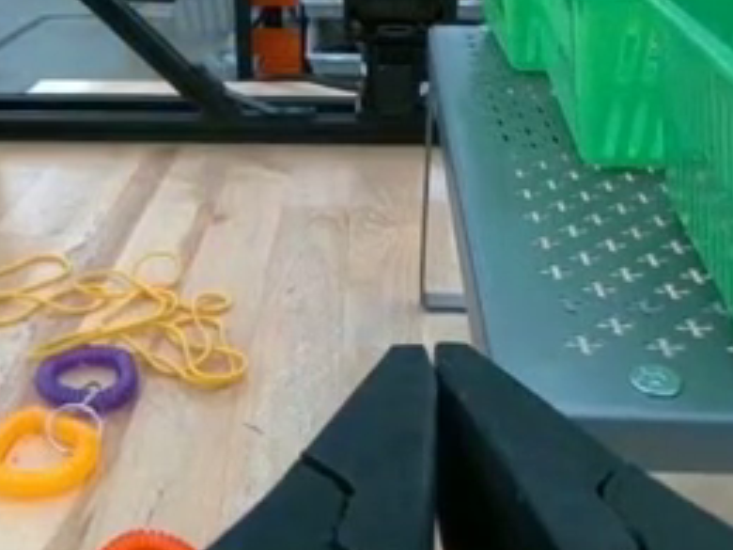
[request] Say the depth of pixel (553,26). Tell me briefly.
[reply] Pixel (553,26) appears at a camera distance of 289 millimeters.
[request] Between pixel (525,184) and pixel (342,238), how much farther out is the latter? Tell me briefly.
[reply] Subtracting the depth of pixel (525,184) from that of pixel (342,238) gives 332 millimeters.
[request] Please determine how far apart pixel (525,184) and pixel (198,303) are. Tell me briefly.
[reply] From pixel (525,184) to pixel (198,303) it is 290 millimeters.
